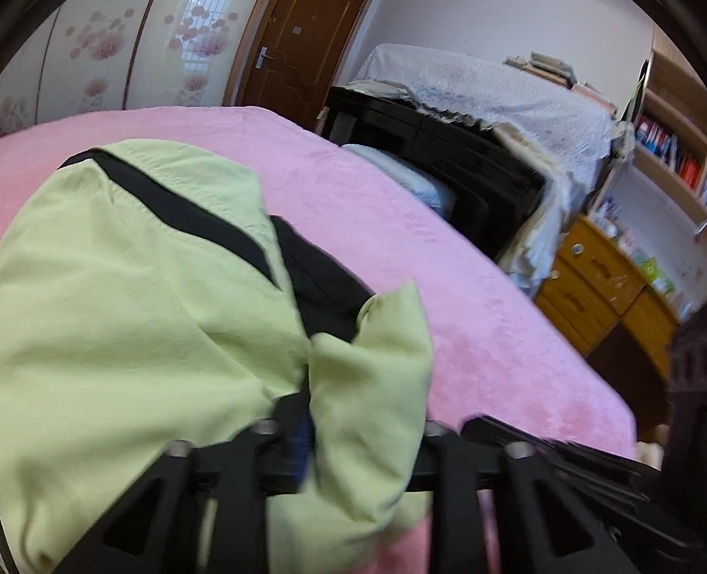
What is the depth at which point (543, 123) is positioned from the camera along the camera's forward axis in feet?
2.759

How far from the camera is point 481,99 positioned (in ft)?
3.329

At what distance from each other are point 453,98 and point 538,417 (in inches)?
55.46

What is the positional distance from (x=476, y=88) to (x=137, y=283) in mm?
1479

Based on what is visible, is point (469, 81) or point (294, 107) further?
point (294, 107)

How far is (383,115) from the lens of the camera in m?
1.292

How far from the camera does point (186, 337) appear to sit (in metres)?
0.114

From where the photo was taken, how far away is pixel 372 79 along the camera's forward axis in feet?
4.861

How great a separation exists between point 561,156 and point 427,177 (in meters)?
0.637

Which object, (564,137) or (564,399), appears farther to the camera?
(564,137)

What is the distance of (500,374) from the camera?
0.244 metres

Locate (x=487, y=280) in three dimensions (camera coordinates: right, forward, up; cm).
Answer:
(19.9, 39.4, 1.1)

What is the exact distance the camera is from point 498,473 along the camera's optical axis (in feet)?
0.207

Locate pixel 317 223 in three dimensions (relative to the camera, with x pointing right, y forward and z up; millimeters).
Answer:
(-43, 342, 78)

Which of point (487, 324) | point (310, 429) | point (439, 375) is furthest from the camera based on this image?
point (487, 324)

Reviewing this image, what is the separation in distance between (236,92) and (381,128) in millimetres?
1490

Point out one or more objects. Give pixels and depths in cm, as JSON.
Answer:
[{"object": "black piano", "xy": [464, 171], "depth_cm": 105.1}, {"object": "pink bed", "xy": [441, 245], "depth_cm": 42.6}, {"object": "light green garment", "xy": [126, 320], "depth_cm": 10.1}]

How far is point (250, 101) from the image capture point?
2087 millimetres
